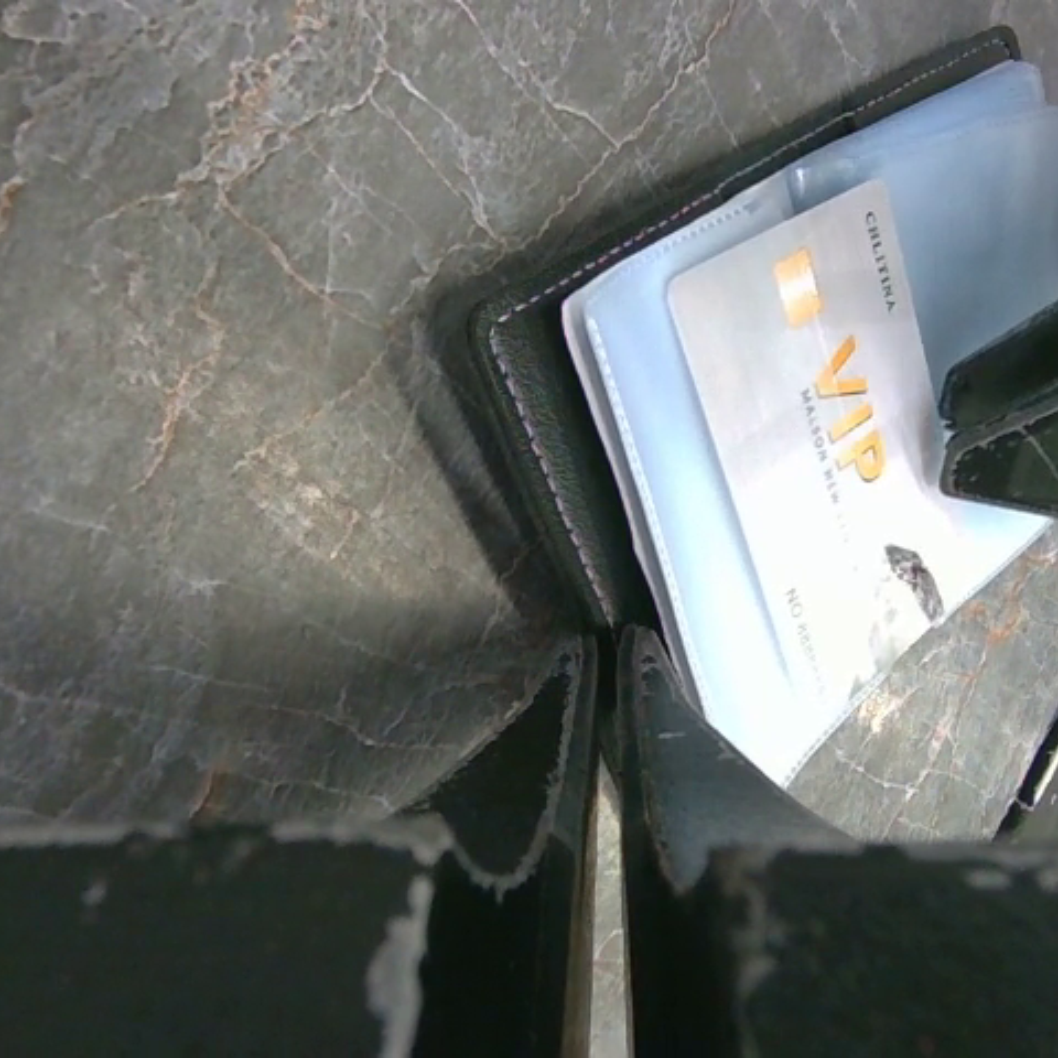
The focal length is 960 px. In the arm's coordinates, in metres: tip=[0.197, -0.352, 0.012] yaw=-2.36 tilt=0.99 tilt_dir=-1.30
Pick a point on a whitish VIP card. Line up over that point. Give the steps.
Whitish VIP card: at (794, 314)
Where the gripper would land: (584, 645)
Error right in the picture ≈ 0.034 m
Error up in the picture ≈ 0.055 m
Picture right, in the arm's axes = (cos(yaw), sin(yaw)) = (cos(-2.36), sin(-2.36)) = (-0.710, -0.704)
Picture up, in the arm's axes = (-sin(yaw), cos(yaw)) = (0.704, -0.710)
Move = error right * picture right + error up * picture up = 0.034 * (-0.710, -0.704) + 0.055 * (0.704, -0.710) = (0.015, -0.063) m
Target = tip + move = (0.197, -0.352) + (0.015, -0.063) = (0.212, -0.415) m
Length of the move = sqrt(0.015^2 + (-0.063)^2) = 0.065 m
Already lined up (within 0.02 m)? 0.065 >= 0.02, so no
